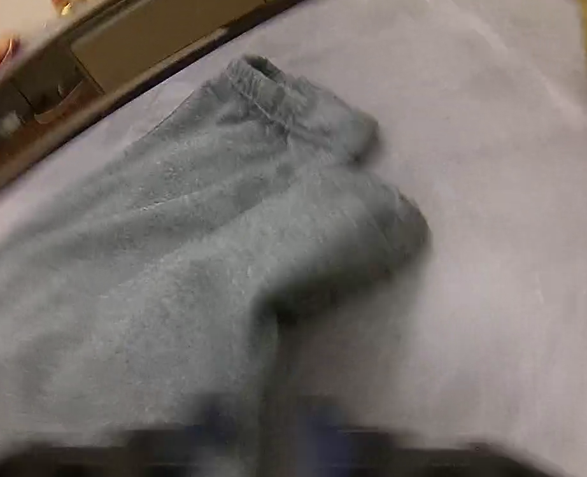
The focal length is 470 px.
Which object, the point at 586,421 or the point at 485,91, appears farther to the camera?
the point at 485,91

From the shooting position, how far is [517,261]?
195 mm

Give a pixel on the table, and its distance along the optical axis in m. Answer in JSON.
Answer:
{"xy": [542, 279], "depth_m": 0.185}

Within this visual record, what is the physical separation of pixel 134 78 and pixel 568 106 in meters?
1.40

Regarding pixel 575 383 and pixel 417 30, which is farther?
pixel 417 30

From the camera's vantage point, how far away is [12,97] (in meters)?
1.46

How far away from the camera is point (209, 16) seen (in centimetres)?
136.9

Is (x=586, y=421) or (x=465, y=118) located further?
(x=465, y=118)

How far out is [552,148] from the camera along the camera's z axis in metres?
0.23

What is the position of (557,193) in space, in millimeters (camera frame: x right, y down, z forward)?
(131, -26, 212)

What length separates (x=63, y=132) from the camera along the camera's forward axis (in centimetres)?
140.9

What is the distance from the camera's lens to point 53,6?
56.86 inches

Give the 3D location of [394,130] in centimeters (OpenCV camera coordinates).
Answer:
(6.1, -6.7, 28.2)

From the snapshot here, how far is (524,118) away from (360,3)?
0.801ft

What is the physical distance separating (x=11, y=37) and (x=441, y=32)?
1594mm

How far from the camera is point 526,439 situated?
0.472ft

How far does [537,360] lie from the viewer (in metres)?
0.16

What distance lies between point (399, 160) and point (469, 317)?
109mm
